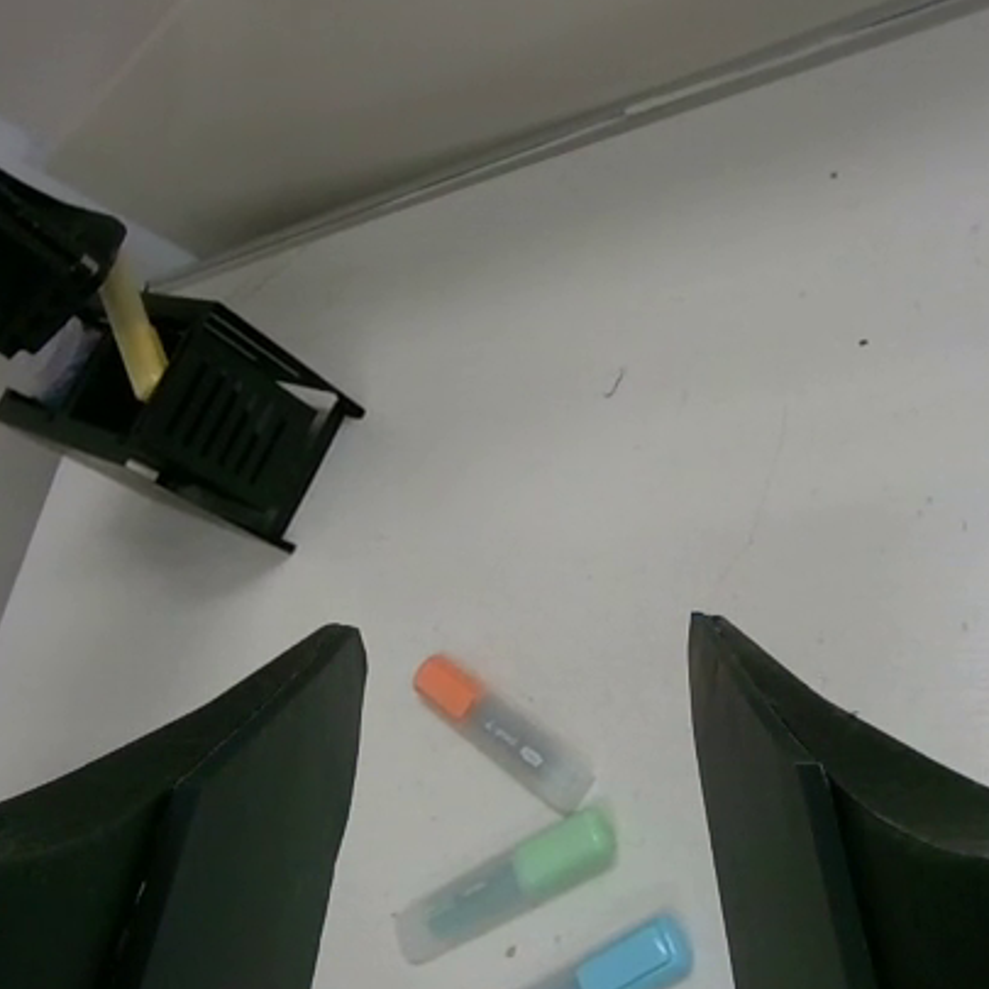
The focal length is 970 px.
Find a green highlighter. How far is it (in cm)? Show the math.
Pixel: (572, 851)
Edges: (492, 859), (519, 911)
Size in pixels = sqrt((519 - 492)**2 + (911 - 859)**2) = 59 px
Physical size ~ 2.6 cm
Depth = focal length * physical size / size in pixels = 970 * 2.6 / 59 = 42.7 cm
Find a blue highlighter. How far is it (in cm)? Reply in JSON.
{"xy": [648, 958], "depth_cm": 38.4}
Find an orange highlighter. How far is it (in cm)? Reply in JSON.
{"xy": [492, 726], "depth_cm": 46.7}
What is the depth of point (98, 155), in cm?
81.3
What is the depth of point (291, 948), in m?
0.11
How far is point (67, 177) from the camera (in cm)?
85.3
